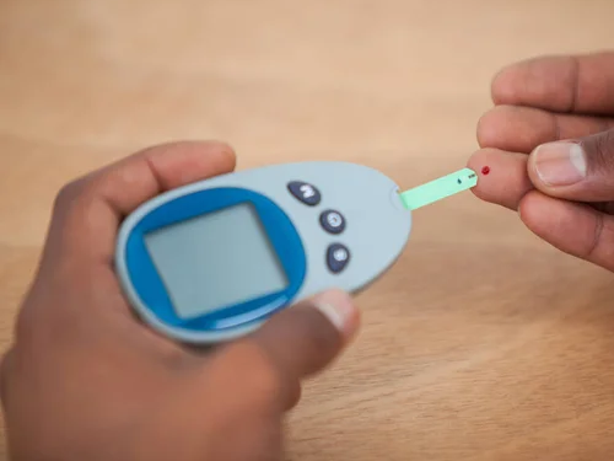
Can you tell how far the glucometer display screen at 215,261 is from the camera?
0.338 meters
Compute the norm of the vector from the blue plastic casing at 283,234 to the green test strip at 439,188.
0.063 meters
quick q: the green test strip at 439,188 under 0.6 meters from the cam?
yes
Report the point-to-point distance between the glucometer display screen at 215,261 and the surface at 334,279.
0.037 meters
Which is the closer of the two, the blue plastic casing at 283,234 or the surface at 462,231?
the blue plastic casing at 283,234
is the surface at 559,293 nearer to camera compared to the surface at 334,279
no
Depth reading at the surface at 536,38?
0.461 meters
